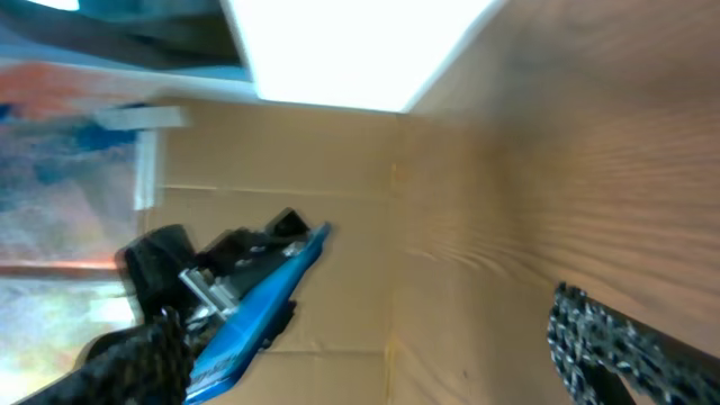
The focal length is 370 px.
1. Can you see whether the spot at column 497, row 133 or the spot at column 525, row 297 is farther from the camera? Format: JSON
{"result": "spot at column 497, row 133"}
2. Depth-wise, how much farther is the spot at column 279, row 64 than the spot at column 485, row 38 (inches)? Format: JSON
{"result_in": 9.7}
3. How do the spot at column 466, row 258 and the spot at column 225, row 54 compare, which is closer to the camera? Format: JSON
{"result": "spot at column 466, row 258"}
4. the depth at the spot at column 304, row 259 (inches)? Format: JSON
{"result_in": 11.0}
5. Based on this photo, what's the distance between the spot at column 525, row 297 and the spot at column 304, row 259 (inches)? Format: JSON
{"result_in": 9.6}
